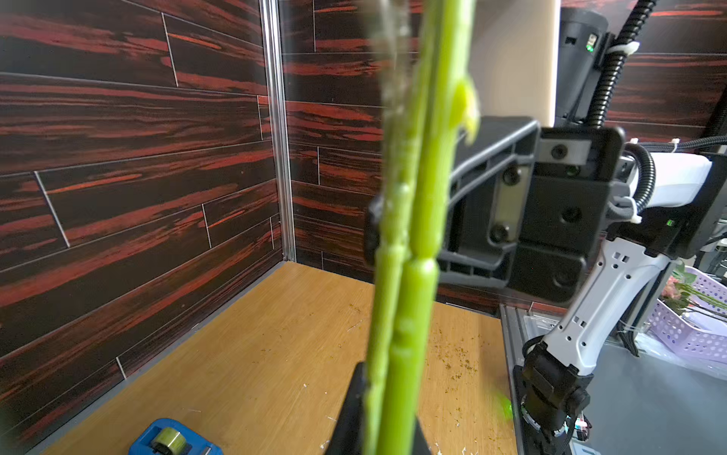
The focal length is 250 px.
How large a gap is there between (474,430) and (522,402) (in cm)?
11.0

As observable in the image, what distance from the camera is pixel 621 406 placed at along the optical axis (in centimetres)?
49.8

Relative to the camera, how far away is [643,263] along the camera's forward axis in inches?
13.69

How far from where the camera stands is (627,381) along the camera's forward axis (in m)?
0.549

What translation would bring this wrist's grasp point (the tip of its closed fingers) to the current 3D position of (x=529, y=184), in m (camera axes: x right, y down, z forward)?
(0.062, -0.067, 0.005)

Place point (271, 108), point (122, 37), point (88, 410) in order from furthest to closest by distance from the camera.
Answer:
point (271, 108), point (88, 410), point (122, 37)

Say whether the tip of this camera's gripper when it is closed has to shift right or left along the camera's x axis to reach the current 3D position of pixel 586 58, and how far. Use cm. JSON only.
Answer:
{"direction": "right", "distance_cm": 12.6}

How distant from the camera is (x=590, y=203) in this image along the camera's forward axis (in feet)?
0.308

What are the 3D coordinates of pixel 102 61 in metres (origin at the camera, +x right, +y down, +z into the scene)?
(-0.404, -0.236, 0.380)

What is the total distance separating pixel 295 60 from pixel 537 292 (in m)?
0.767

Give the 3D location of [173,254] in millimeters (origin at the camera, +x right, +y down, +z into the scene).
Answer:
(-419, 49, 533)

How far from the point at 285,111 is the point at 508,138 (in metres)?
0.762

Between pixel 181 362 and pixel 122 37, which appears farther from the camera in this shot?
pixel 181 362

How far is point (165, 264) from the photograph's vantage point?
0.522m

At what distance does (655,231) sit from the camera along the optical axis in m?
0.339

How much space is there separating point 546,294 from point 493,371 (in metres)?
0.556

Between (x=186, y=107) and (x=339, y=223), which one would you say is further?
(x=339, y=223)

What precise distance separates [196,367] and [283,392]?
193mm

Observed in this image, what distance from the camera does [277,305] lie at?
687 millimetres

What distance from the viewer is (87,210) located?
394 millimetres

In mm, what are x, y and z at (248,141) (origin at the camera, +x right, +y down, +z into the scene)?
(-321, -213, 659)

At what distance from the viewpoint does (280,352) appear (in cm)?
56.1

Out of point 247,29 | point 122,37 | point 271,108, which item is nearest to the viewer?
point 122,37

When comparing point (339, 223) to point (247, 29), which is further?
point (339, 223)

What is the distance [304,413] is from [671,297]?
3.188 feet

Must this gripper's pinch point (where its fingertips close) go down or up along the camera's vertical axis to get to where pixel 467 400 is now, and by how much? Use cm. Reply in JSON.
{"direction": "down", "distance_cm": 25.8}

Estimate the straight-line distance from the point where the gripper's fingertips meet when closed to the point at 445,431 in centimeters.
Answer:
46.1
